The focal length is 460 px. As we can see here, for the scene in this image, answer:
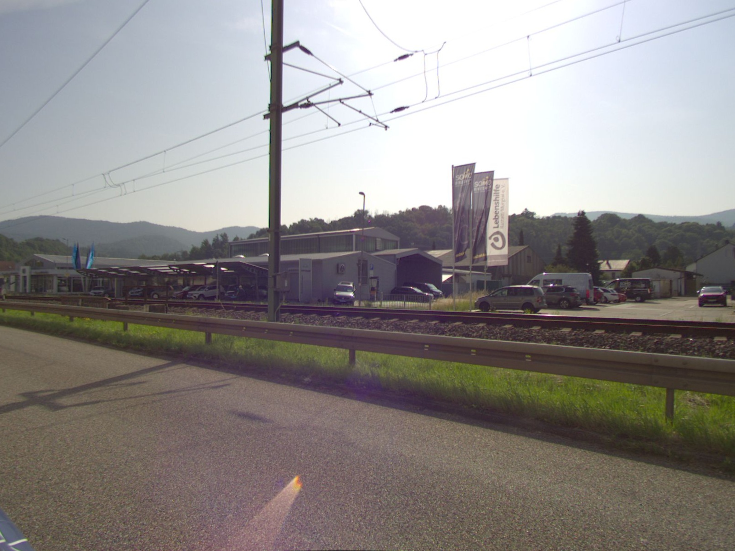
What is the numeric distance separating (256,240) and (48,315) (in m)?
49.1

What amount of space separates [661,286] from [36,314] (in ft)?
239

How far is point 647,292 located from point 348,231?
32936mm

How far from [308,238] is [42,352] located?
50.7m

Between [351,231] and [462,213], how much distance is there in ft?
93.5

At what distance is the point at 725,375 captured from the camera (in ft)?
13.7

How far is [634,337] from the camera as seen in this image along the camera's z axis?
27.9 feet

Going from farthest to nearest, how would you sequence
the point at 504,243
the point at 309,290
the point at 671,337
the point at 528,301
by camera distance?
the point at 309,290, the point at 504,243, the point at 528,301, the point at 671,337

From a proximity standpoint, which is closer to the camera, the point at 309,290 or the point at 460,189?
the point at 460,189

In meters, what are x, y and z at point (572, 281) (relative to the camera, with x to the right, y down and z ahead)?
(15.65, 0.46, 35.93)

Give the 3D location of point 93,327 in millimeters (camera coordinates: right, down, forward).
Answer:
(-7828, 1447, 12712)

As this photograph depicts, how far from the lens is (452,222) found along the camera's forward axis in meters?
29.3

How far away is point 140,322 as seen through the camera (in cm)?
1105

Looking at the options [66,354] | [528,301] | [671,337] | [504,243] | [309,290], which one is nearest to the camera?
[671,337]

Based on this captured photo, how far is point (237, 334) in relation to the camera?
8.53m

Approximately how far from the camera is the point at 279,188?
12389 mm

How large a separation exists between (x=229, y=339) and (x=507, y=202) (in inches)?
1037

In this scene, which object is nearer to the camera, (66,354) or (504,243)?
(66,354)

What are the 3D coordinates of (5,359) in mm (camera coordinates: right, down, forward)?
(-7297, 1641, 8886)

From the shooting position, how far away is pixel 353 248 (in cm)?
5571

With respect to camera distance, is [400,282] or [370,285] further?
[400,282]

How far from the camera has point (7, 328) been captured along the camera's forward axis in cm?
1502

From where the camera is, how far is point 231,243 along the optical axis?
69.4 meters
